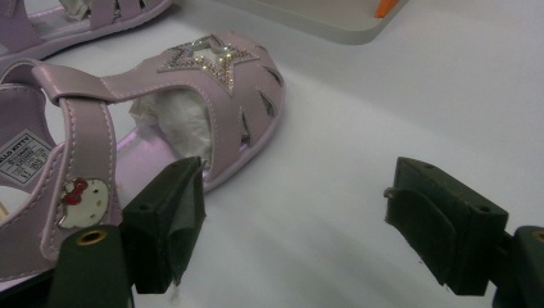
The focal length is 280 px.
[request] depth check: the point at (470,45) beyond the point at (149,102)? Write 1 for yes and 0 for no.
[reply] 1
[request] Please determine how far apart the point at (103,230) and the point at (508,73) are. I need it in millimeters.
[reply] About 258 mm, straight-line.
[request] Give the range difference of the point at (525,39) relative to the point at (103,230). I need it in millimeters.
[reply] 161 mm farther.
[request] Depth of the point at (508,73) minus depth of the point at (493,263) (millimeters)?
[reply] Approximately 134 mm.
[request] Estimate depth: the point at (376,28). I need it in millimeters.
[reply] 223 mm, roughly.
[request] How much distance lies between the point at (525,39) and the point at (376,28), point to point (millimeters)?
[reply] 120 mm
